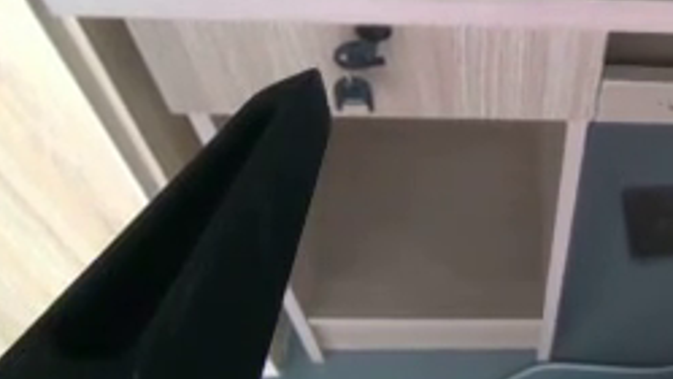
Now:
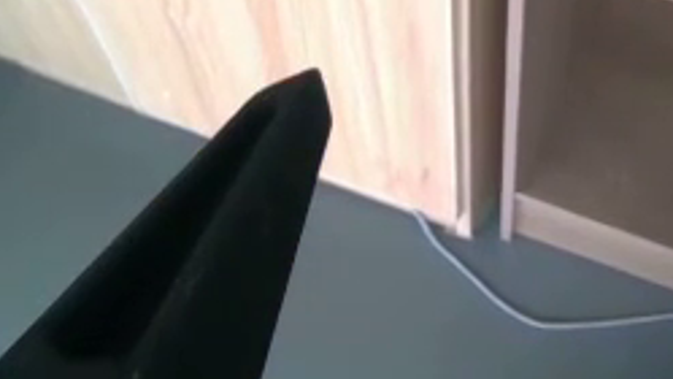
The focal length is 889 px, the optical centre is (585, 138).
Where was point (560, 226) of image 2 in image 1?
[370, 331]
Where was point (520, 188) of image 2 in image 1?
[311, 314]
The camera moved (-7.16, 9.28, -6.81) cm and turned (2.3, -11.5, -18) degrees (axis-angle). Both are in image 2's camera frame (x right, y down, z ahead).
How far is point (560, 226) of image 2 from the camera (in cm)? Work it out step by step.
Same point in image 1: (370, 331)
Lens distortion: small
Corrected for the turn = (370, 331) rotated by (-2.3, 11.5, 18) degrees = (496, 314)
Disparity in y = 314 - 226 = 88 px
Pixels from centre = 314 - 138 = 176 px
Depth = (focal length · move down - pixels from centre · move ahead) / disparity = (889 · 9.28 - 176 · (-6.81)) / 88 = (8249.92 - (-1198.56)) / 88 = 9448.48 / 88 = 107.4 cm
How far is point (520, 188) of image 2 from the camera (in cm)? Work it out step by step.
Same point in image 1: (311, 314)
Lens distortion: small
Corrected for the turn = (311, 314) rotated by (-2.3, 11.5, 18) degrees = (449, 279)
Disparity in y = 279 - 188 = 91 px
Pixels from centre = 279 - 138 = 141 px
Depth = (focal length · move down - pixels from centre · move ahead) / disparity = (889 · 9.28 - 141 · (-6.81)) / 91 = (8249.92 - (-960.21)) / 91 = 9210.13 / 91 = 101.2 cm
